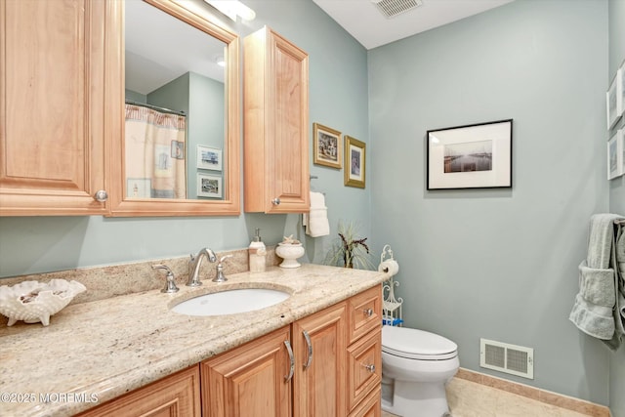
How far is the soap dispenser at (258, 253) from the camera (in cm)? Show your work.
Endpoints: (256, 228), (258, 272)
Physical size ≈ 21.6 cm
Size in pixels = √((258 - 256)² + (272 - 228)²) = 44 px
Focal length ≈ 310 px
Distance from the camera = focal length · physical size / size in pixels = 310 · 21.6 / 44 = 152.2 cm
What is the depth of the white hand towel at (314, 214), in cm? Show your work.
Endpoints: (311, 191), (317, 237)
Physical size ≈ 28.7 cm
Size in pixels = √((317 - 311)² + (237 - 191)²) = 46 px
Distance from the camera = focal length · physical size / size in pixels = 310 · 28.7 / 46 = 193.4 cm
